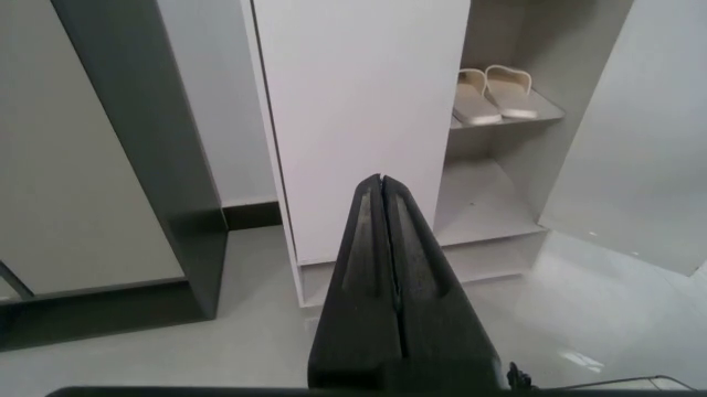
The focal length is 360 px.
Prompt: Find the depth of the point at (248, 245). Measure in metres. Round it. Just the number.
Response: 0.86

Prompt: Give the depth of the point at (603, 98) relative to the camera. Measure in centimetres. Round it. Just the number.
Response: 52

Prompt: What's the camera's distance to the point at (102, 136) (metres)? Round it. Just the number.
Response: 0.44

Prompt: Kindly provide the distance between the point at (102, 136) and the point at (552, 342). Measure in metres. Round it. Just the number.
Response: 0.80

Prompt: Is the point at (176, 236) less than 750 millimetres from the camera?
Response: yes

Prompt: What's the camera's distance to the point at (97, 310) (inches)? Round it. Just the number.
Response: 27

